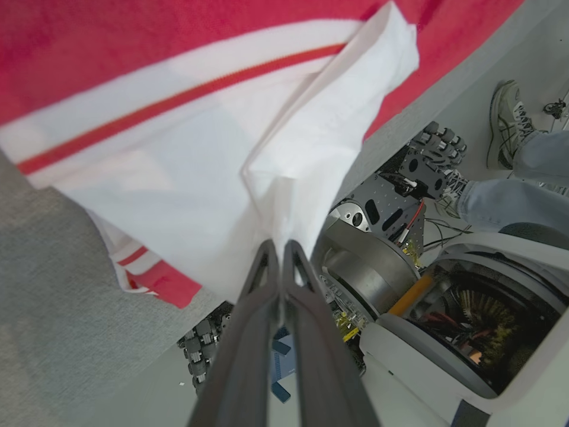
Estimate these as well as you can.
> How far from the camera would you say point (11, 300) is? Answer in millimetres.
Roughly 120 mm from the viewpoint.
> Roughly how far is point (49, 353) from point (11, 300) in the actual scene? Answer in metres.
Approximately 0.037 m.
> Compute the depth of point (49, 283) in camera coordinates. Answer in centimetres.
12.7 cm.
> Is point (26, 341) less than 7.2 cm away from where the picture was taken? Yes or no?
no
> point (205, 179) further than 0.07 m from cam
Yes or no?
yes
